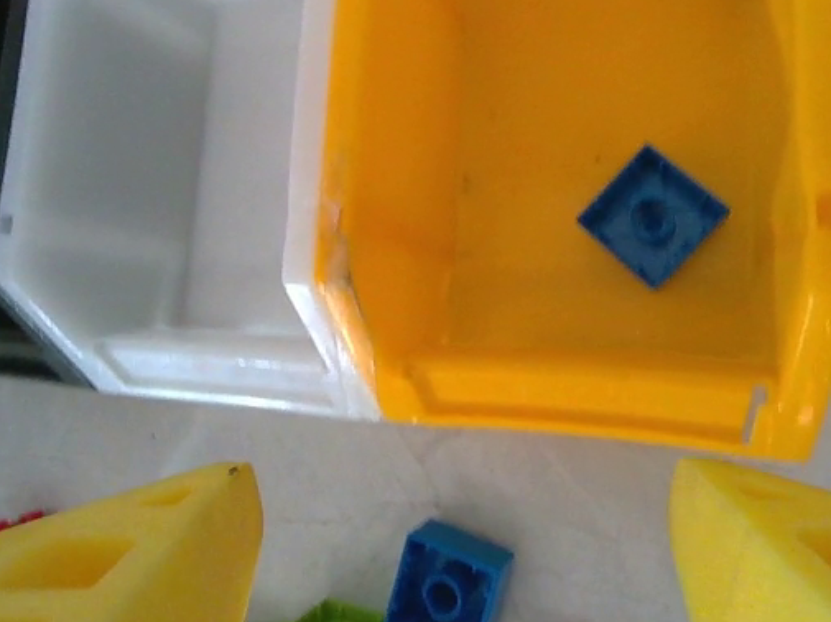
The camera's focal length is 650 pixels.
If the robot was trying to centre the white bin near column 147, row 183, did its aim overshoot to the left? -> No.
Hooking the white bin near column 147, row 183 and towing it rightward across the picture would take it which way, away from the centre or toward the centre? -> Toward the centre.
